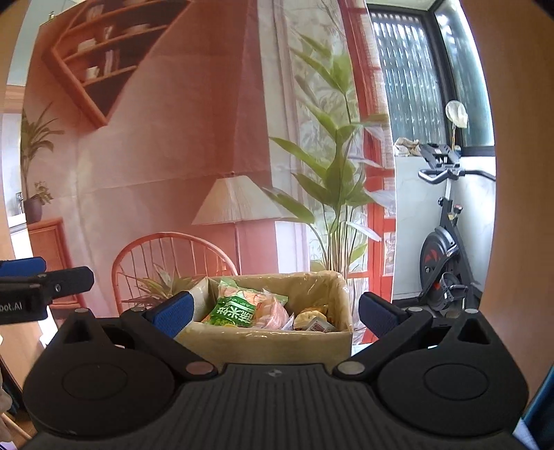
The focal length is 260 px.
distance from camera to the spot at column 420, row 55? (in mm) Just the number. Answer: 1432
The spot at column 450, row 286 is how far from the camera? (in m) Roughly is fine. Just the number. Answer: 0.83
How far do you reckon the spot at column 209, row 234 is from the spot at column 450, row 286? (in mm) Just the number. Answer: 909
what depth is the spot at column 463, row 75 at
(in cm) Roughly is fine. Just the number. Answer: 121
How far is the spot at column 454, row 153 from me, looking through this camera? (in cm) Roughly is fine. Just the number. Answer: 116
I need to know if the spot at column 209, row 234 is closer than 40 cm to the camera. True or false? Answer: false
